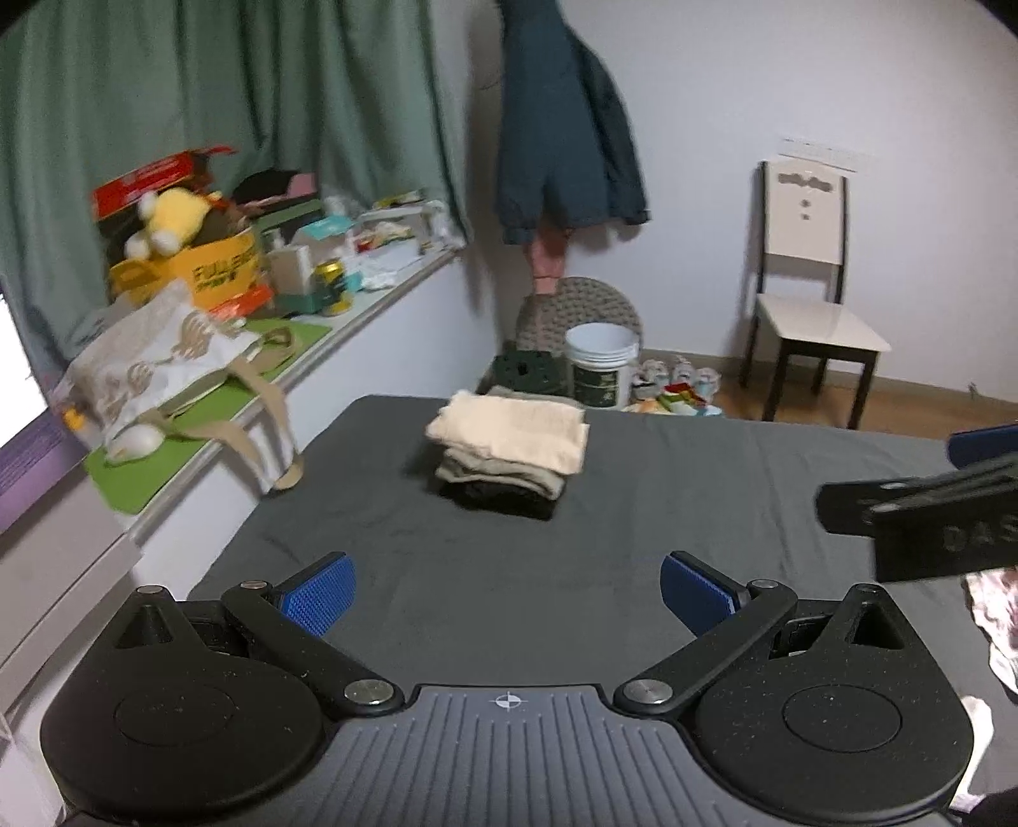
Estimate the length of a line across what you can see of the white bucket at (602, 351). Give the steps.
True span: about 23.1 cm
Edge pixels: (568, 363), (635, 367)
Span in pixels = sqrt((635 - 568)^2 + (367 - 363)^2) = 67 px
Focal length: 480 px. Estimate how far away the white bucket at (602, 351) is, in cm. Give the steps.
Distance from the camera = focal length * true span / span in pixels = 480 * 23.1 / 67 = 165.5 cm
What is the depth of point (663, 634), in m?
0.47
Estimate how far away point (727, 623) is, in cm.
7.8
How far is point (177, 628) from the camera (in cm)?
6.7
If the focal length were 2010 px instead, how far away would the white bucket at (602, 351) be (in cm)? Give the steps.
Distance from the camera = focal length * true span / span in pixels = 2010 * 23.1 / 67 = 693.0 cm
